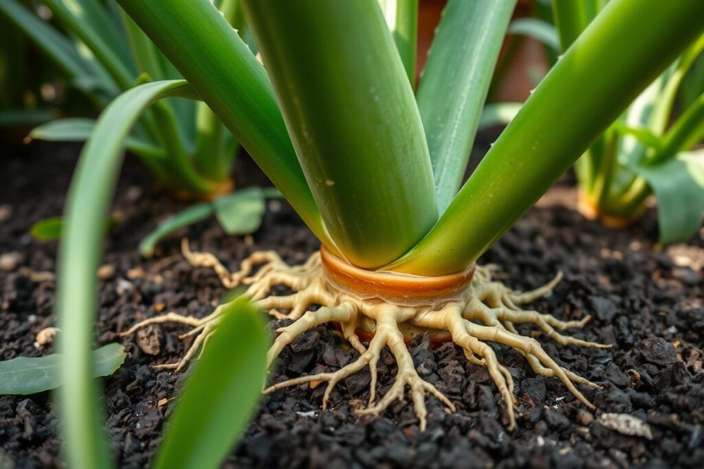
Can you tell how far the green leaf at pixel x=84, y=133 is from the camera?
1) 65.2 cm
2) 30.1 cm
1) 65.2 cm
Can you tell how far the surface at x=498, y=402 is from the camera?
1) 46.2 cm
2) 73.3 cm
1) 46.2 cm
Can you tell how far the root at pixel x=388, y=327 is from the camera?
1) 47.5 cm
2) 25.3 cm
1) 47.5 cm
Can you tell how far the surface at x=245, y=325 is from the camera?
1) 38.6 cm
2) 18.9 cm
1) 38.6 cm
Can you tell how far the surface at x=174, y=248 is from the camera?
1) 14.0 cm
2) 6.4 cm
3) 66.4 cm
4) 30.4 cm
3) 66.4 cm
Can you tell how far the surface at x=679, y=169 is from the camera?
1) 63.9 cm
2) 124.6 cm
1) 63.9 cm
